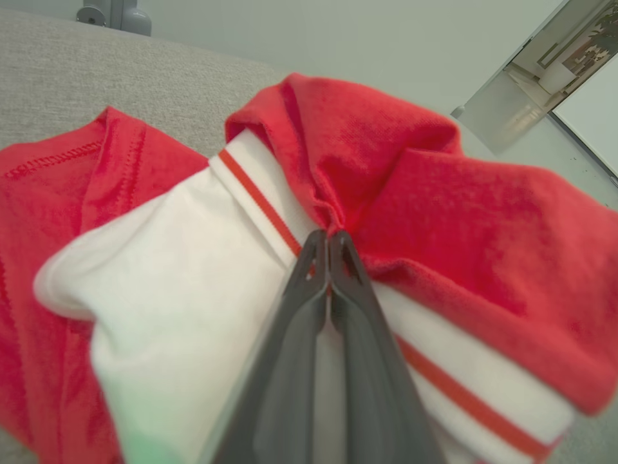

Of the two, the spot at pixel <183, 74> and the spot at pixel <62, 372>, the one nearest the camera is the spot at pixel <62, 372>.
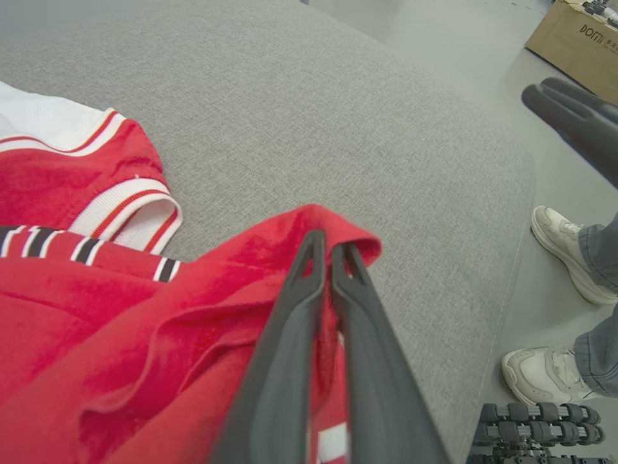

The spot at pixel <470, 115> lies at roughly 368 millimeters from the camera.
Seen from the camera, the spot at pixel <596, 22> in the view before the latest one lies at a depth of 3143 millimeters.
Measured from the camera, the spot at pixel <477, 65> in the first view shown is 876 millimeters away.
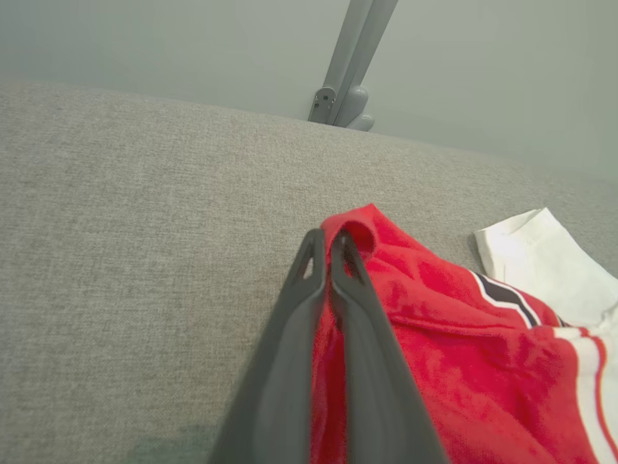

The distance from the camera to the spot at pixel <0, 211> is 143 millimeters.
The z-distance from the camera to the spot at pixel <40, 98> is 195 millimeters.
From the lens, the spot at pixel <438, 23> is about 464 millimeters away.
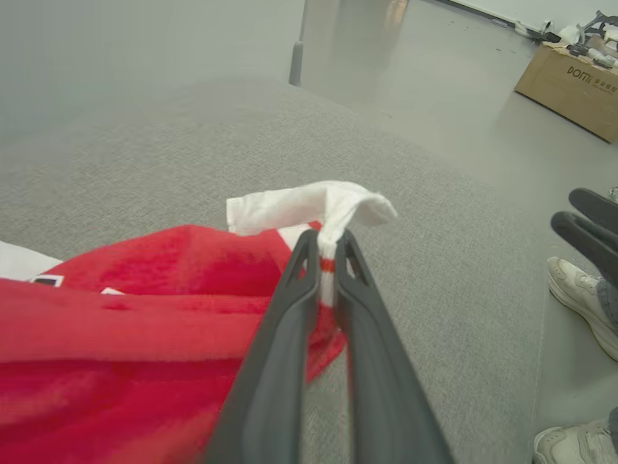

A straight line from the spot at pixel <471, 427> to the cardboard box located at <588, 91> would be 1957 millimeters long.
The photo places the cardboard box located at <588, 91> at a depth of 1439 millimeters.
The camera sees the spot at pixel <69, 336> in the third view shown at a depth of 124 millimeters.
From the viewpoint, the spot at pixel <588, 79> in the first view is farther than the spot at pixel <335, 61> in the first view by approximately 2258 millimeters.
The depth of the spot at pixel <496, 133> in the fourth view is 1354 millimeters.
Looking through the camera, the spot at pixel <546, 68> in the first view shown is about 3663 millimeters away.
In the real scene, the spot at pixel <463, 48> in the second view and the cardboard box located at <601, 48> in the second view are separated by 648 millimeters, point to point.
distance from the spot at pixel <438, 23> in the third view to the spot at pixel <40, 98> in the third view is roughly 516 millimeters
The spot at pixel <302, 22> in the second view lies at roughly 399 millimeters from the camera.
